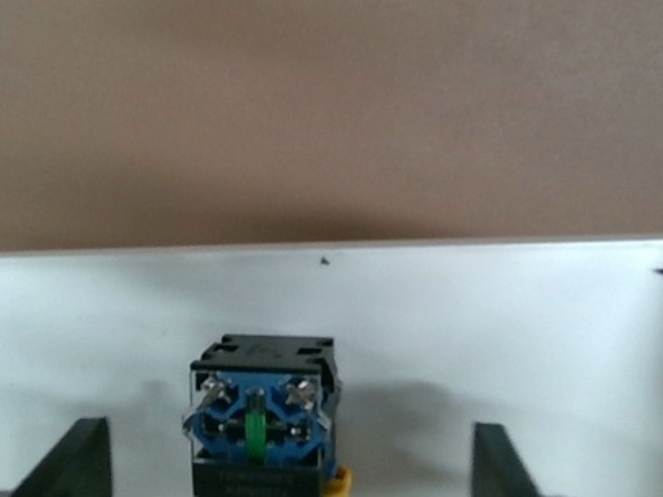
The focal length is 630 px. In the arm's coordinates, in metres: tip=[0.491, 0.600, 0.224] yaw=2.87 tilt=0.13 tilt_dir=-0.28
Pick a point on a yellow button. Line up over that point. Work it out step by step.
Yellow button: pixel (261, 439)
Where the gripper would land: (296, 435)
Offset right in the image: about -0.007 m
Offset up in the image: about 0.004 m
Image right, in the arm's axes = (cos(yaw), sin(yaw)) = (cos(2.87), sin(2.87)) = (-0.963, 0.268)
Image up, in the arm's axes = (-sin(yaw), cos(yaw)) = (-0.268, -0.963)
Move = offset right * image right + offset up * image up = -0.007 * (-0.963, 0.268) + 0.004 * (-0.268, -0.963) = (0.006, -0.006) m
Target = tip + move = (0.491, 0.600) + (0.006, -0.006) = (0.497, 0.594) m
Length of the move = sqrt(0.006^2 + (-0.006)^2) = 0.008 m
Lined up before moving (within 0.02 m)? 0.008 < 0.02, so yes
